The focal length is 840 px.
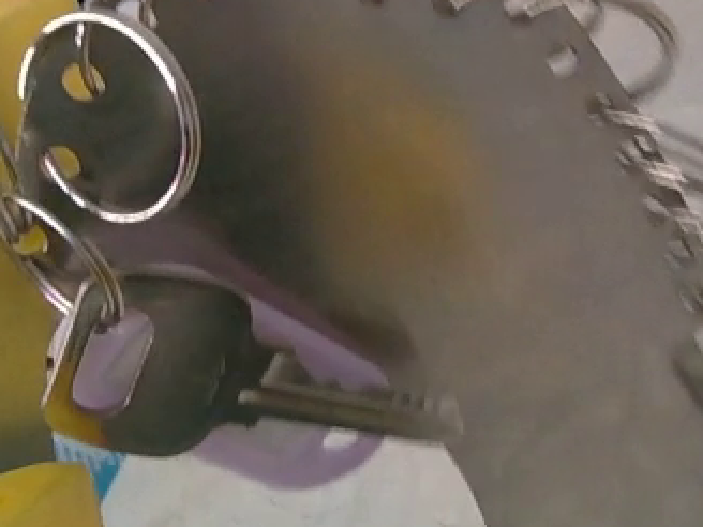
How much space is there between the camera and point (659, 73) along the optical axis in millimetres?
488

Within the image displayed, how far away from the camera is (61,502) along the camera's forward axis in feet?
0.294

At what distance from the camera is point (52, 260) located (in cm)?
10.7

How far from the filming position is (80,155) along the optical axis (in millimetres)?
102

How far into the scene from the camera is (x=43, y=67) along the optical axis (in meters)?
0.099

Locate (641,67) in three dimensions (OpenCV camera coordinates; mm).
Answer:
(178, -120, 501)

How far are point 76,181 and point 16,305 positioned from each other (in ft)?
0.063

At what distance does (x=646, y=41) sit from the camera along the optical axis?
511 mm

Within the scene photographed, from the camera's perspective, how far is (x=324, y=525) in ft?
1.699

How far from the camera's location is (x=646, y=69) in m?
0.499

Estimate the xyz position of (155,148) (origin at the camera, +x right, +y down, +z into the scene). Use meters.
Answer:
(-0.025, -0.015, 0.107)

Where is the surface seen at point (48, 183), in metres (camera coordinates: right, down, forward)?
(-0.035, -0.009, 0.098)

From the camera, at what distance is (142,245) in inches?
4.44
